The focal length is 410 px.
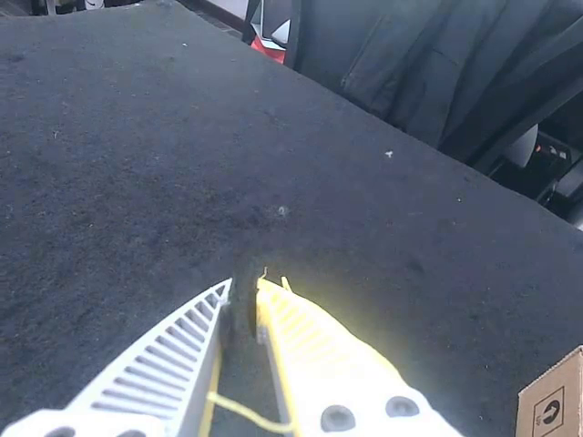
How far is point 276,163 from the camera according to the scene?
0.31m

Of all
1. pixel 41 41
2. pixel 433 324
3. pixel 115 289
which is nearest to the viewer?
pixel 115 289

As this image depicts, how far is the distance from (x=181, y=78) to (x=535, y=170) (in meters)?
1.12

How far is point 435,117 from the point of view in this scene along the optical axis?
48.0cm

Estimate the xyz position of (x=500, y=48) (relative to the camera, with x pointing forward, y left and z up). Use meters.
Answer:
(0.457, -0.241, 0.181)

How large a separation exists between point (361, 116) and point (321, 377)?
0.33 meters

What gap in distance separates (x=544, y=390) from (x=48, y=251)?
265 mm

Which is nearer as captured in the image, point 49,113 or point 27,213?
point 27,213

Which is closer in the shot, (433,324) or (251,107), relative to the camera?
(433,324)

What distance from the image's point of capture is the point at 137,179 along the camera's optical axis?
0.26 meters

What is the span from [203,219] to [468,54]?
0.37m

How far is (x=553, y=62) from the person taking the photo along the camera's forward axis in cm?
47.2

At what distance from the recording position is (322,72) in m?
0.58

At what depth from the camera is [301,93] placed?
388 millimetres

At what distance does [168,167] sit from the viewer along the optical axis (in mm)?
274

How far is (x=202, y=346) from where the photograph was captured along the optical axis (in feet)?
0.32

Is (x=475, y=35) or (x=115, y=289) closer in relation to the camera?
(x=115, y=289)

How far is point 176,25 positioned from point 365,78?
0.21m

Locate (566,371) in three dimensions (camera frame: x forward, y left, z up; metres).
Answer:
(0.208, -0.143, -0.080)

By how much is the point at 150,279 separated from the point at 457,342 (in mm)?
179

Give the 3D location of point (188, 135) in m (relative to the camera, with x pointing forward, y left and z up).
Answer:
(0.303, 0.067, 0.057)

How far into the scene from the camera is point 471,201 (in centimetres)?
34.7

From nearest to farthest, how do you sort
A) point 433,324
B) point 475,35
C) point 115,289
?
point 115,289, point 433,324, point 475,35
